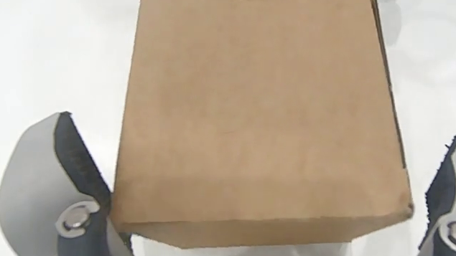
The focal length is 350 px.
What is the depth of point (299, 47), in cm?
11.3
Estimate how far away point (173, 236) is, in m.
0.11
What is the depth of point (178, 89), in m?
0.10
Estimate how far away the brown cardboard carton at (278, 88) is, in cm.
10.8
